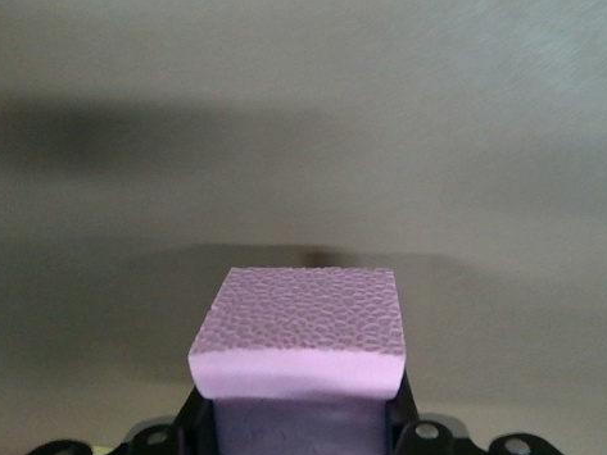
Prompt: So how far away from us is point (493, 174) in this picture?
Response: 20.8 centimetres

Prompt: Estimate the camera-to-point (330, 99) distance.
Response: 20.6 centimetres

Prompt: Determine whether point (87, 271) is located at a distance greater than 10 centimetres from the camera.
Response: Yes

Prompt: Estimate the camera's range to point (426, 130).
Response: 20.6 centimetres

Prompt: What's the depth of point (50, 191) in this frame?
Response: 22.9 centimetres

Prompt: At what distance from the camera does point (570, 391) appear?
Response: 23.4 centimetres

